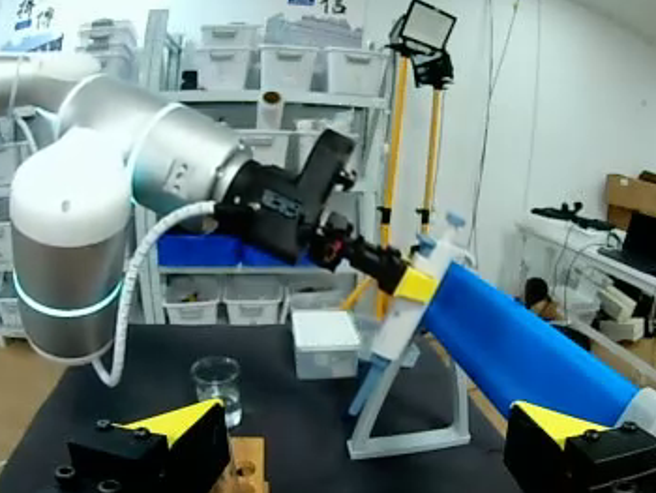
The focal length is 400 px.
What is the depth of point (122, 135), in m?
0.266
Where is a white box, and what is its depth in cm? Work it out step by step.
Position in the image: (327, 334)
Edge pixels: (295, 345), (358, 345)
Size in the image = 358 − 295 = 63 px
Real size ≈ 10.2 cm
Depth = focal length × real size / size in the image = 400 × 10.2 / 63 = 64.8 cm
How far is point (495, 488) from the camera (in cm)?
41.0
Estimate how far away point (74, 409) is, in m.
0.443
